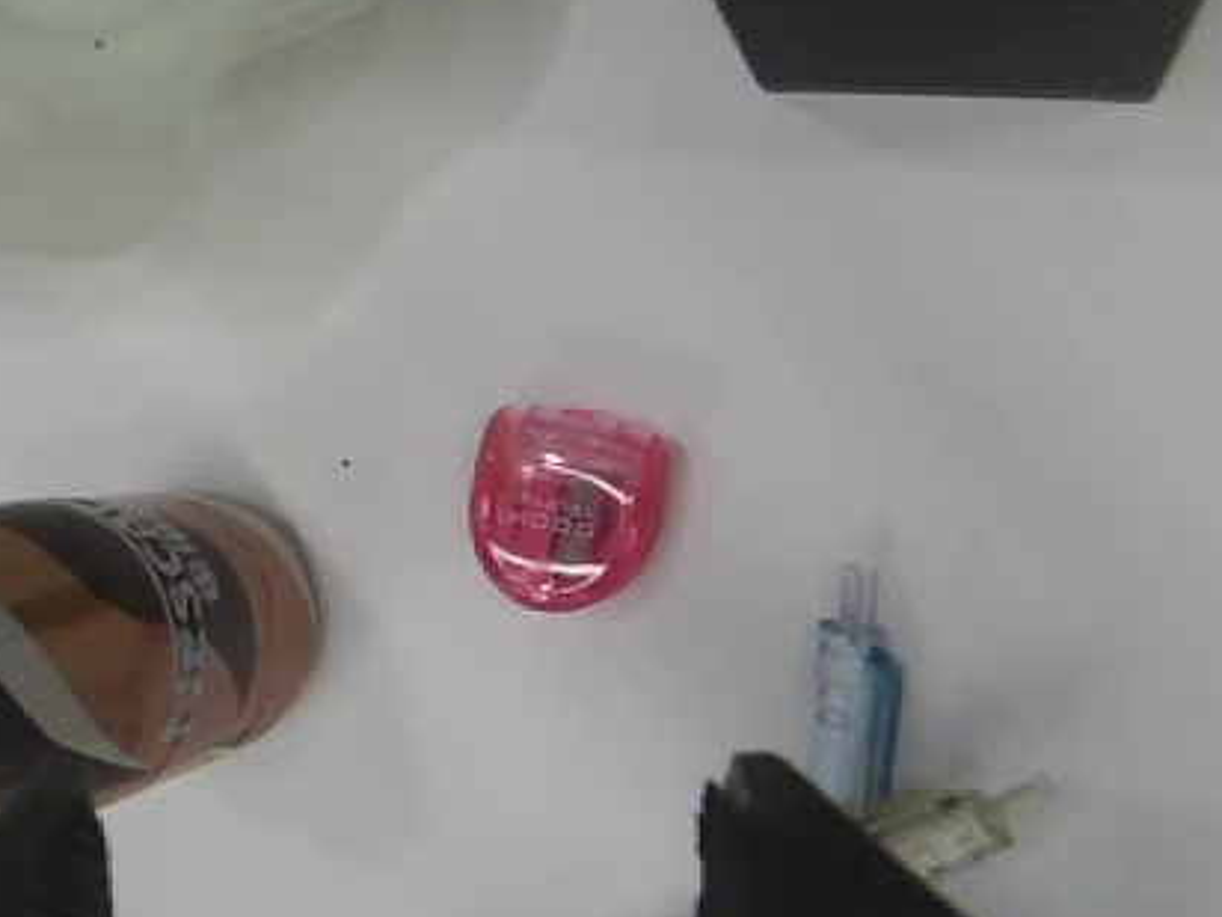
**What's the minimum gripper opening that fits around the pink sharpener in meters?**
roughly 0.037 m

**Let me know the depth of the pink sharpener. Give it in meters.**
roughly 0.280 m

